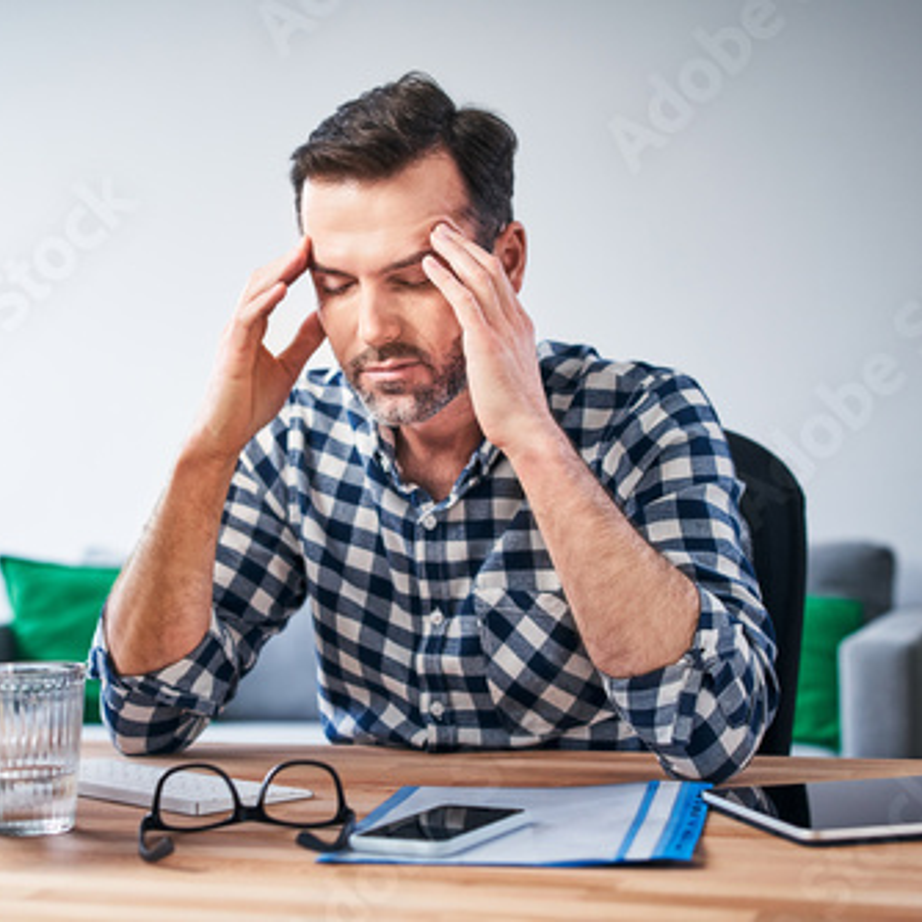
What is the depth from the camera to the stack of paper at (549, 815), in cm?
85.7
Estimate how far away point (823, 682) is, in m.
2.641
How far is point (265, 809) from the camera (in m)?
0.888
